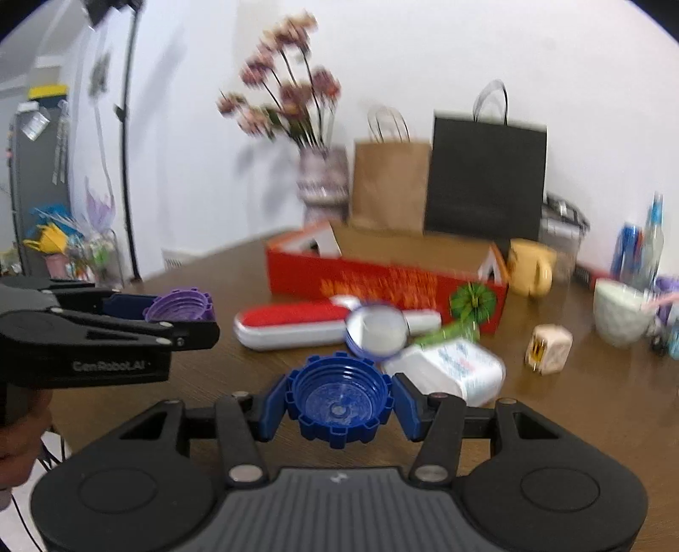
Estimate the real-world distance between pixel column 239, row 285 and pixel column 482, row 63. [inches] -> My estimate is 29.7 inches.
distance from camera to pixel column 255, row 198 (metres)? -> The depth is 0.987 metres.
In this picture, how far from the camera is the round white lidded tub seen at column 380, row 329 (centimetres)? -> Roughly 30.5 centimetres from the viewpoint.
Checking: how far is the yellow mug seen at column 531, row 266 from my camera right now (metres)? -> The camera is 0.477 metres from the yellow mug seen at column 531, row 266.
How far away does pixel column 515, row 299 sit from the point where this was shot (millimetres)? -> 476 millimetres from the camera.
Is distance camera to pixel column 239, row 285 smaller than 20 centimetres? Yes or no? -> No
